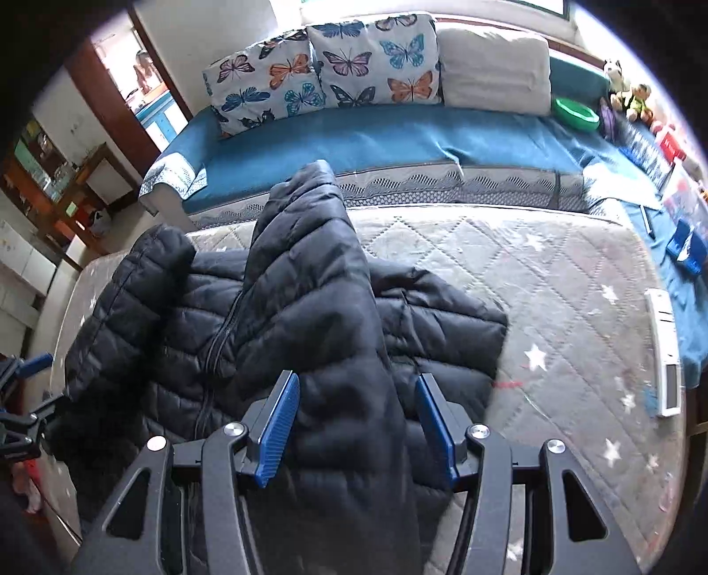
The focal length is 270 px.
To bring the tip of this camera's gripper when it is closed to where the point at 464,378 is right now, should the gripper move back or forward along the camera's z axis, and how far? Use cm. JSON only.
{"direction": "forward", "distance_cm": 3.6}

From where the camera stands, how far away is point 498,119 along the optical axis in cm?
78.7

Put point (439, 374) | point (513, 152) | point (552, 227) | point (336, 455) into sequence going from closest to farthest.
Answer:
1. point (336, 455)
2. point (439, 374)
3. point (552, 227)
4. point (513, 152)

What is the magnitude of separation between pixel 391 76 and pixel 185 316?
1.101 metres

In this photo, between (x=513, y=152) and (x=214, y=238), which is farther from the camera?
(x=513, y=152)

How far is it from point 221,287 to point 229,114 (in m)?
1.166

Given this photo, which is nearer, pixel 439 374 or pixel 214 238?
pixel 439 374

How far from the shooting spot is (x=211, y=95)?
82.8 centimetres

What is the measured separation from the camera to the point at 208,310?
22.1 cm

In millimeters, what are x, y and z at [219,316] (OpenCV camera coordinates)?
(-117, 12, 216)

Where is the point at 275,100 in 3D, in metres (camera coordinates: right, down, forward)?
(-0.335, -0.859, 0.889)

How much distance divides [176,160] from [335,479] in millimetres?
1130

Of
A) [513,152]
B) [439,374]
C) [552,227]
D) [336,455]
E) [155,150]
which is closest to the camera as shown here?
[336,455]

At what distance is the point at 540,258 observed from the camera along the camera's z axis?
0.759ft

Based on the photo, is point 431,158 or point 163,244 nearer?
point 163,244

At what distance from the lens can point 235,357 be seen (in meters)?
0.184

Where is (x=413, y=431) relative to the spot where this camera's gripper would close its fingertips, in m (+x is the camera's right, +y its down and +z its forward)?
(0.035, 0.042, 0.021)

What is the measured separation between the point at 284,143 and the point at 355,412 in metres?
1.035

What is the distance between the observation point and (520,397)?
18.5cm

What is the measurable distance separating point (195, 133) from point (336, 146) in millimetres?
647

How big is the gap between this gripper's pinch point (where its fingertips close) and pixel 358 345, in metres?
0.016

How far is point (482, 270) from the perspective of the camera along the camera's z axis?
23.9 cm

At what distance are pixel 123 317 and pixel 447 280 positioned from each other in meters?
0.295

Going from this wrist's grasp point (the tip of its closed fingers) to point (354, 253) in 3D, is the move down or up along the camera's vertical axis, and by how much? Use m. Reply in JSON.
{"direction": "up", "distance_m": 0.064}

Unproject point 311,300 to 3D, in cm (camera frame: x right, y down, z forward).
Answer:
(-2.3, -0.1, 14.5)

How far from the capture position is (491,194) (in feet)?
2.497

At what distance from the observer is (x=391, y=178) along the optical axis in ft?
2.516
